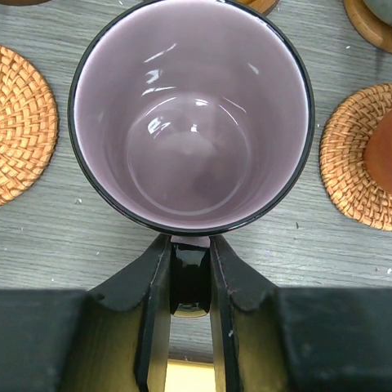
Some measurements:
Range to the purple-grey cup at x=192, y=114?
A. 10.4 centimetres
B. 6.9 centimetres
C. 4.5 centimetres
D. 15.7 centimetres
D
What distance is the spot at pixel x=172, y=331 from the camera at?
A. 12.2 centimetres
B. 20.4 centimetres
B
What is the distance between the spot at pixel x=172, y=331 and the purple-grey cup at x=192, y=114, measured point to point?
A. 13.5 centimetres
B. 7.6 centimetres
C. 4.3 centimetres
A
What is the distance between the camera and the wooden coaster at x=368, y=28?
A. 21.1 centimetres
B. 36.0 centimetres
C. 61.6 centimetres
A
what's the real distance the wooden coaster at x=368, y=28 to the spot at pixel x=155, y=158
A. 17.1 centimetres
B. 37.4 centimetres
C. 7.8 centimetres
A
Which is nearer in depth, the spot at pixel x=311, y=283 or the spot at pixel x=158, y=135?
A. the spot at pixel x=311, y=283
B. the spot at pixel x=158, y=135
B
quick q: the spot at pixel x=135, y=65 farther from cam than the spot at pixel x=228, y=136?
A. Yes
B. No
B
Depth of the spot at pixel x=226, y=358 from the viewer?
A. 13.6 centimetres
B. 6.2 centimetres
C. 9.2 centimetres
B
